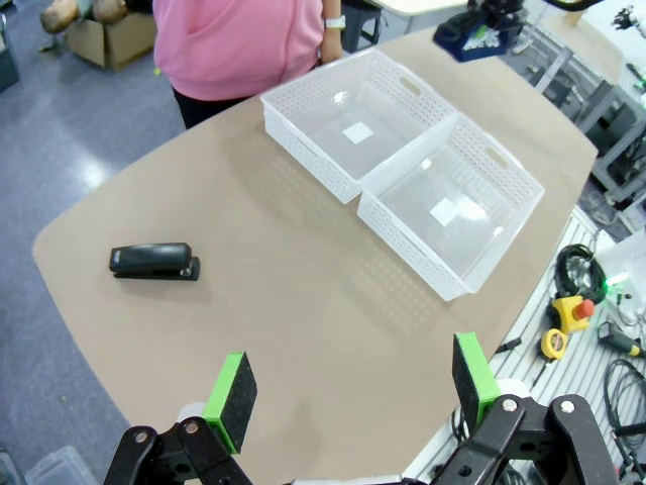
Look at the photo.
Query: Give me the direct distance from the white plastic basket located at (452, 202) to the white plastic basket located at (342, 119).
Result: roughly 24.7 cm
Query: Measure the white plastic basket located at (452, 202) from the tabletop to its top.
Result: It stands 7.2 cm high.
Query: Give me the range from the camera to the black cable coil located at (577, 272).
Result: Estimated at 76.2 cm.
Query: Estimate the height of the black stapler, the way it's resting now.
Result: It stands 5.5 cm high.
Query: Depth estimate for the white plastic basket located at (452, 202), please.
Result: 60.6 cm.
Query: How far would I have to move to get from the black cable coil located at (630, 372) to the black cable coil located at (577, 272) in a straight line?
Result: They're about 32.4 cm apart.
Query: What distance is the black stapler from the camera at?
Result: Its depth is about 41.9 cm.
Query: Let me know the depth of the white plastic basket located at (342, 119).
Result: Roughly 64.2 cm from the viewpoint.
